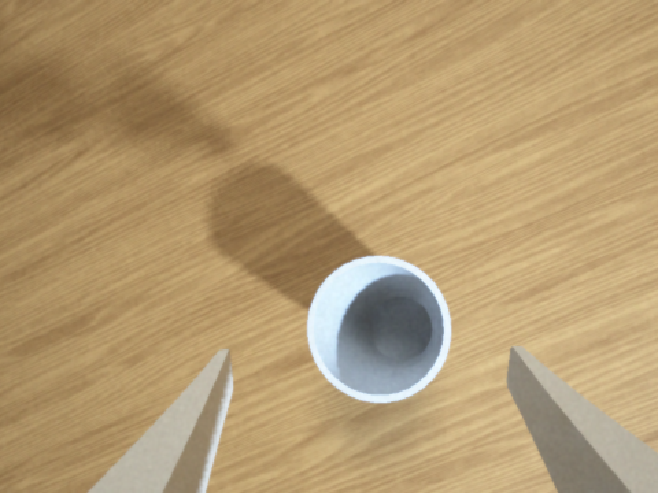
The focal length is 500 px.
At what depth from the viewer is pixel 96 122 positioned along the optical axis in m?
0.414

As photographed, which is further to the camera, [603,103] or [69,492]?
[69,492]

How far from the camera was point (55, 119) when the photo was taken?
42.6cm

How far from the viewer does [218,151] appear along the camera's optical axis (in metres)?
0.381

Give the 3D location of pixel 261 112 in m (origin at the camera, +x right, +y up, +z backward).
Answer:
(-0.052, 0.101, -0.377)

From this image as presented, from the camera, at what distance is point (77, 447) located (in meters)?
0.370

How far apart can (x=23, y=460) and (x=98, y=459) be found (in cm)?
6.6

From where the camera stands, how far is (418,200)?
1.103 ft

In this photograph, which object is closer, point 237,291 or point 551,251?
point 551,251

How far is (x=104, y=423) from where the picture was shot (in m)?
0.368

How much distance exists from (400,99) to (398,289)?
140mm

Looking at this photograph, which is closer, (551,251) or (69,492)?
(551,251)

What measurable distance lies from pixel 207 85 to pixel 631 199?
1.019 ft

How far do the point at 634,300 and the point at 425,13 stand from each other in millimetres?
237

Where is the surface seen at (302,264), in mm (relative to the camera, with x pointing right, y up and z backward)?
(-19, -13, -349)

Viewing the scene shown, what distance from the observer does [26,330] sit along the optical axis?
39.8 centimetres

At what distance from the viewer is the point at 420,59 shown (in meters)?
0.352
